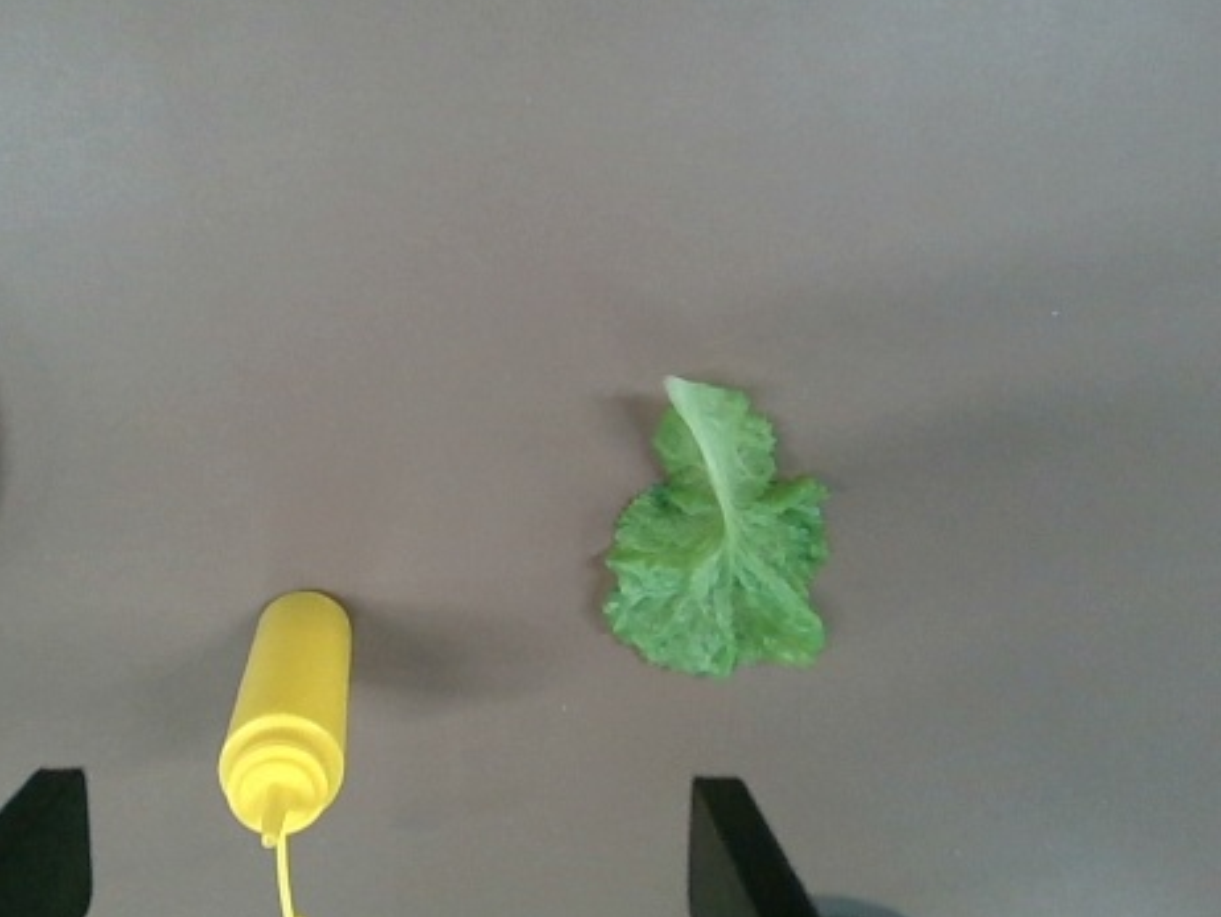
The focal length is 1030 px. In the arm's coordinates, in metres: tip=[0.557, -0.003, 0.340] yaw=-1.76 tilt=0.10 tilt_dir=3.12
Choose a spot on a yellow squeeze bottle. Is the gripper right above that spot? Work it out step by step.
Yellow squeeze bottle: at (281, 759)
Where the gripper would land: (425, 404)
Offset right in the image ≈ -0.055 m
Offset up in the image ≈ -0.107 m
Image right, in the arm's axes = (cos(yaw), sin(yaw)) = (cos(-1.76), sin(-1.76)) = (-0.188, -0.982)
Image up, in the arm's axes = (-sin(yaw), cos(yaw)) = (0.982, -0.188)
Move = offset right · image right + offset up · image up = -0.055 · (-0.188, -0.982) + (-0.107) · (0.982, -0.188) = (-0.095, 0.074) m
Target = tip + move = (0.557, -0.003) + (-0.095, 0.074) = (0.462, 0.071) m
Length of the move = √((-0.095)² + 0.074²) = 0.120 m
Lined up (within 0.02 m)? 0.120 ≥ 0.02, so no
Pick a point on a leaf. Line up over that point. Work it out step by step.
Leaf: at (714, 556)
Where the gripper would land: (425, 404)
Offset right in the image ≈ 0.138 m
Offset up in the image ≈ -0.074 m
Image right, in the arm's axes = (cos(yaw), sin(yaw)) = (cos(-1.76), sin(-1.76)) = (-0.188, -0.982)
Image up, in the arm's axes = (-sin(yaw), cos(yaw)) = (0.982, -0.188)
Move = offset right · image right + offset up · image up = 0.138 · (-0.188, -0.982) + (-0.074) · (0.982, -0.188) = (-0.099, -0.122) m
Target = tip + move = (0.557, -0.003) + (-0.099, -0.122) = (0.458, -0.125) m
Length of the move = √((-0.099)² + (-0.122)²) = 0.157 m
Already lined up (within 0.02 m)? 0.157 ≥ 0.02, so no
